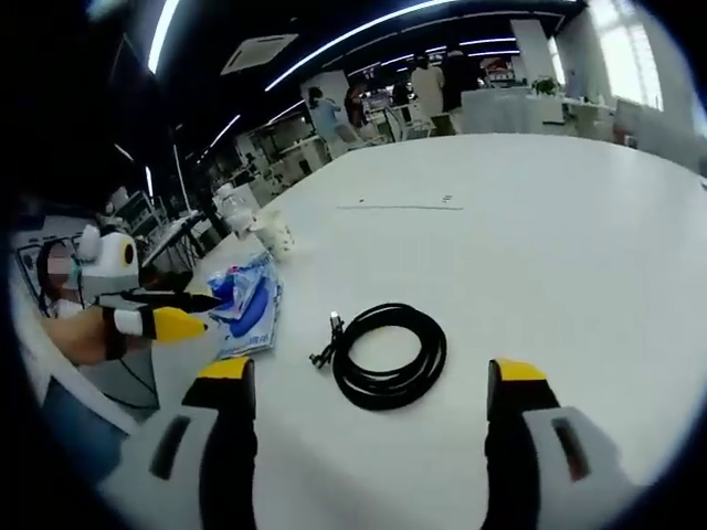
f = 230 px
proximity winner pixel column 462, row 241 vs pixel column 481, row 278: pixel column 481, row 278
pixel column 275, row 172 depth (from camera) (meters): 4.188
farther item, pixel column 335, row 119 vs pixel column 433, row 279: pixel column 335, row 119
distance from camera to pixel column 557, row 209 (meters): 0.271
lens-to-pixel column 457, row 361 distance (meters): 0.177
